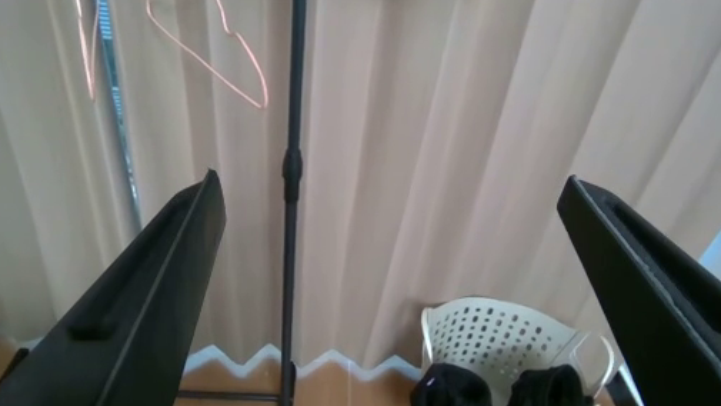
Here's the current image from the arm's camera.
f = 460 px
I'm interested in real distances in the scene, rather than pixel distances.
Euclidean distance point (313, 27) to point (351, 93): 0.16m
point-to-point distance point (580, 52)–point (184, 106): 0.79m
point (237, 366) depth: 1.39m
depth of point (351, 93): 0.95m
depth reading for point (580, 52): 0.87m
